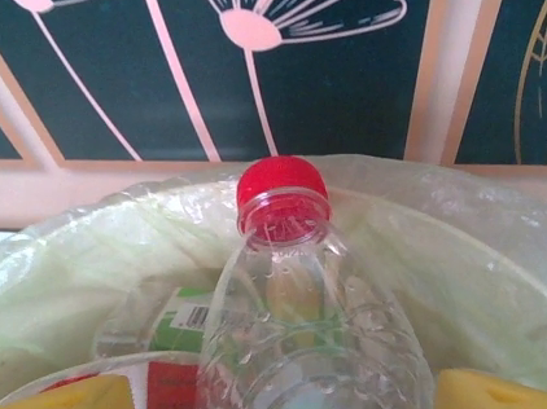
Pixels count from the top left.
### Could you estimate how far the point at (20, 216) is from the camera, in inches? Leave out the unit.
22.1

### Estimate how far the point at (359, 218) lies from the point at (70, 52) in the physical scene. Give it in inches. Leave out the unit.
11.3

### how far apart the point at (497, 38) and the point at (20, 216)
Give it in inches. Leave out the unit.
19.6

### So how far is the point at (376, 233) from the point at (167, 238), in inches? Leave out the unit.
3.2

